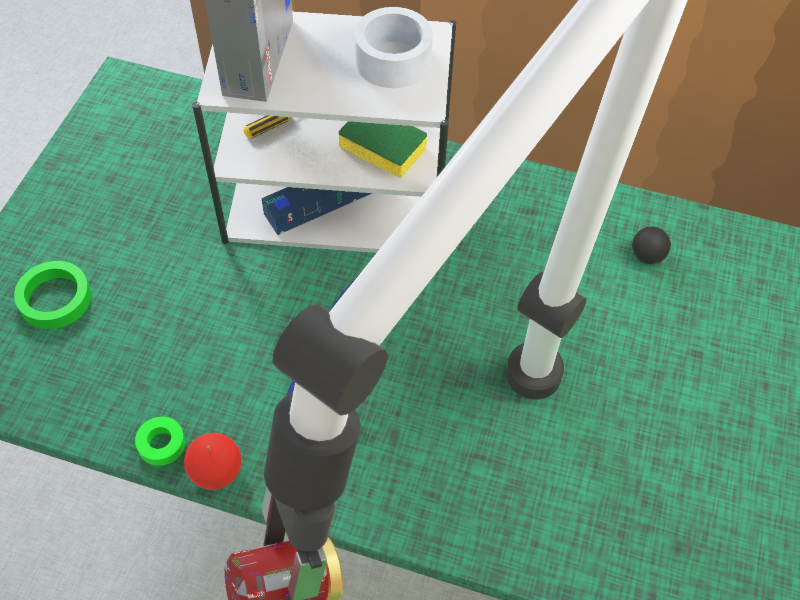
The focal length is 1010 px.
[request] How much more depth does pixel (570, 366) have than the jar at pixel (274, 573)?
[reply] 0.49 metres.
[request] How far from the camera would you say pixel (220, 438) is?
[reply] 1.29 metres.
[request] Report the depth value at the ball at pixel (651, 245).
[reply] 1.49 metres.
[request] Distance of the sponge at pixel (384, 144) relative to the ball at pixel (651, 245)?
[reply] 0.42 metres.
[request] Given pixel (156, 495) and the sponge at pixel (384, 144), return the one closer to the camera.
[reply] The sponge at pixel (384, 144).
